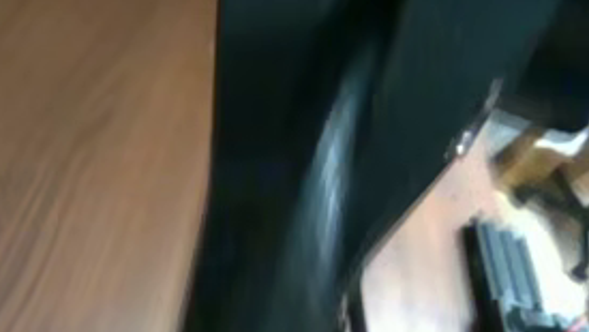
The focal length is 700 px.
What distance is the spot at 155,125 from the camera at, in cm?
50.9

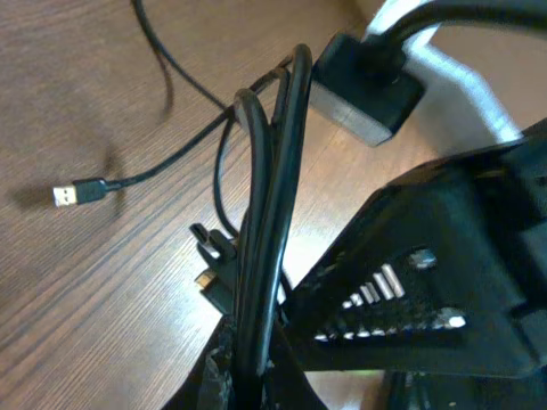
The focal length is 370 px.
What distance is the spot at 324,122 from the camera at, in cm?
50.7

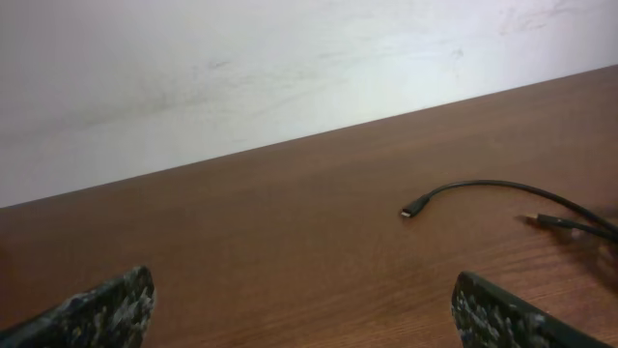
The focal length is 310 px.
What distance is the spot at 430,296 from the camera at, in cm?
27.0

